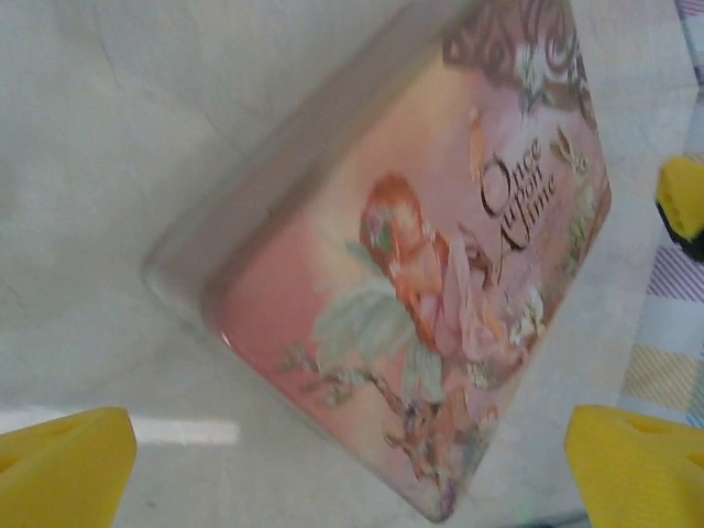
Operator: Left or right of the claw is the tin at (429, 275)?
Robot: Right
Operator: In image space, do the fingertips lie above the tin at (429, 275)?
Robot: No
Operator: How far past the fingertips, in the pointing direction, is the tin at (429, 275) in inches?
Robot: 3.6 inches
